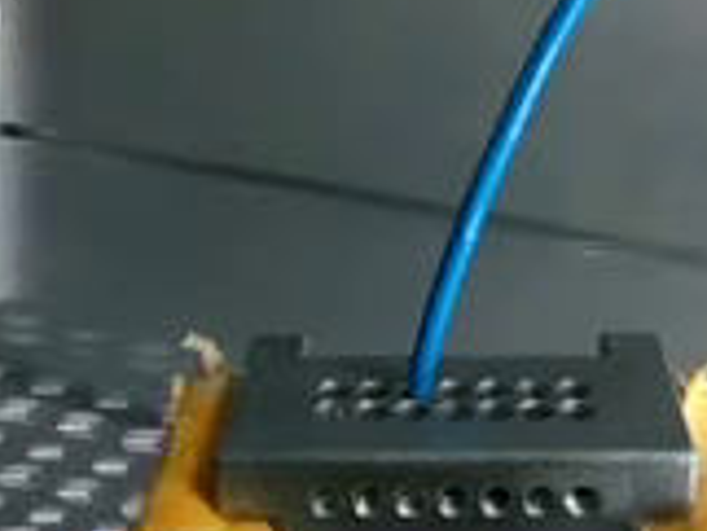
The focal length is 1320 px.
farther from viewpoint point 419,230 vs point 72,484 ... Point 72,484
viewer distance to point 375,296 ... 33.2 cm
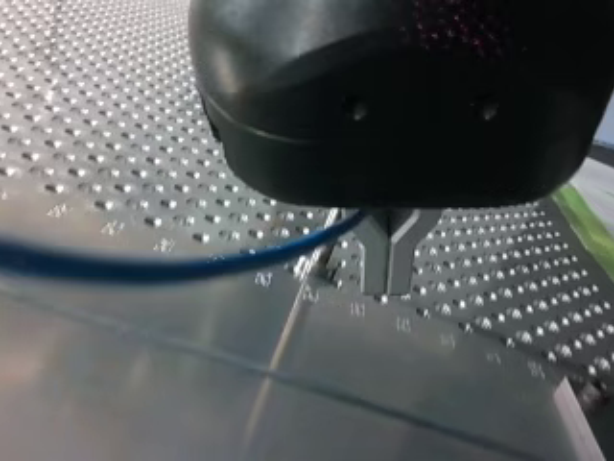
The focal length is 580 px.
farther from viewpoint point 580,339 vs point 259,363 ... Point 580,339
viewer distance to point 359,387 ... 19.1 cm
